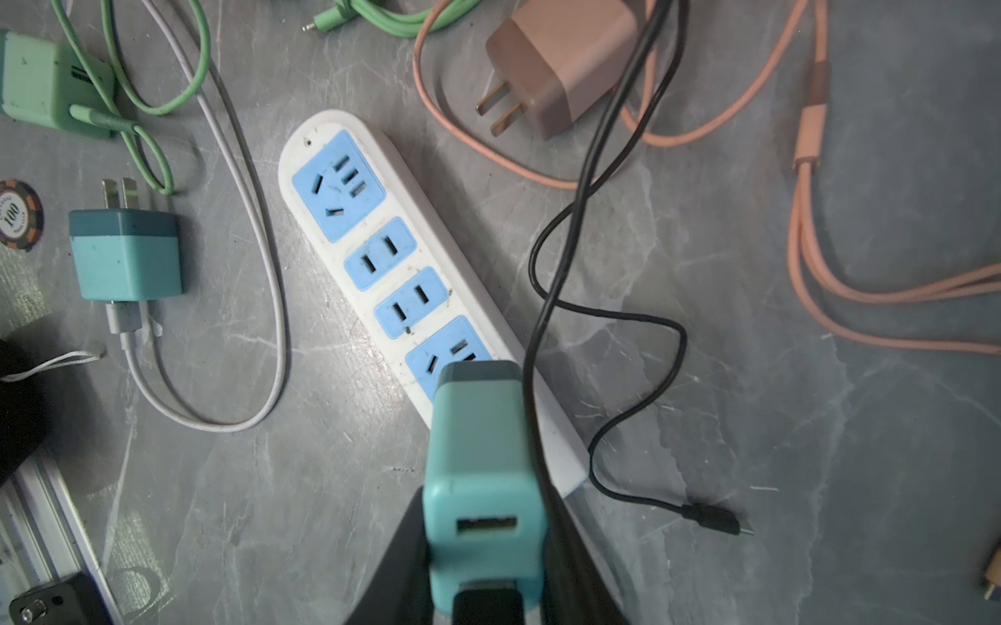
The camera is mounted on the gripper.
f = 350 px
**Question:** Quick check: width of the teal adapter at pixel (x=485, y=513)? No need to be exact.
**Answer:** 23 mm.

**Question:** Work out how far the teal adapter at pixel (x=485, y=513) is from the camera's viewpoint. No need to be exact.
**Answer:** 71 mm.

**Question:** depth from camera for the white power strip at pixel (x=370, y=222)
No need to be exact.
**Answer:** 153 mm.

